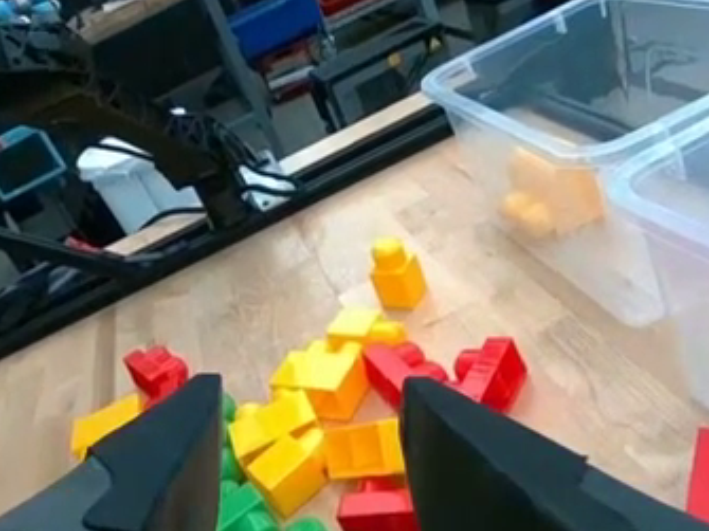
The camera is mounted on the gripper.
**Question:** quick q: the spot at x=413, y=453 farther from cam than the spot at x=365, y=472?
**Answer:** Nope.

**Question:** Work out how far the spot at x=41, y=43 is from the camera's viewpoint. Report lengths in millimeters. Reply in plain English.
**Answer:** 553 millimeters, roughly.

**Question:** What is the depth value of the spot at x=625, y=447 (millimeters)? Reply in plain English.
**Answer:** About 418 millimeters.

**Question:** What's the camera depth reading for the spot at x=595, y=244 (millimeters)? Reply in plain English.
**Answer:** Roughly 478 millimeters.

**Question:** Distance between the spot at x=625, y=447 and the spot at x=413, y=453 please
Report lengths in millimeters. Reply in plain English.
**Answer:** Best guess: 357 millimeters.

**Question:** how far away is the spot at x=365, y=472 from the spot at x=41, y=43
Report lengths in millimeters. Reply in plain English.
**Answer:** Straight line: 438 millimeters.

